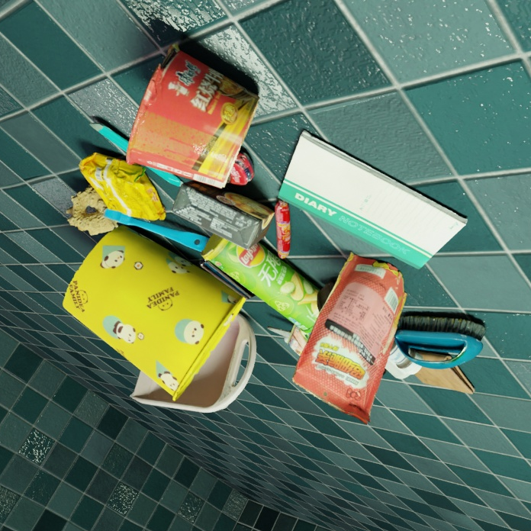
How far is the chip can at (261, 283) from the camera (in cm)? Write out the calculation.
Edge pixels: (211, 236), (318, 315)
Actual size across the line of sight ≈ 20.4 cm
Size in the image = sqrt((318 - 211)^2 + (315 - 236)^2) = 133 px
Focal length ≈ 700 px
Depth = focal length * actual size / size in the image = 700 * 20.4 / 133 = 107.4 cm
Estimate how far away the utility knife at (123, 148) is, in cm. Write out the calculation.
Edge pixels: (92, 122), (179, 186)
Actual size across the line of sight ≈ 15.5 cm
Size in the image = sqrt((179 - 92)^2 + (186 - 122)^2) = 108 px
Depth = focal length * actual size / size in the image = 700 * 15.5 / 108 = 100.5 cm
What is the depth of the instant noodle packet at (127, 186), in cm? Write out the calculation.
Edge pixels: (80, 171), (162, 202)
Actual size across the line of sight ≈ 13.4 cm
Size in the image = sqrt((162 - 80)^2 + (202 - 171)^2) = 88 px
Depth = focal length * actual size / size in the image = 700 * 13.4 / 88 = 106.6 cm
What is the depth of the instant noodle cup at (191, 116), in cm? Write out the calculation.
Edge pixels: (177, 46), (131, 164)
Actual size across the line of sight ≈ 13.8 cm
Size in the image = sqrt((177 - 131)^2 + (164 - 46)^2) = 127 px
Depth = focal length * actual size / size in the image = 700 * 13.8 / 127 = 76.1 cm
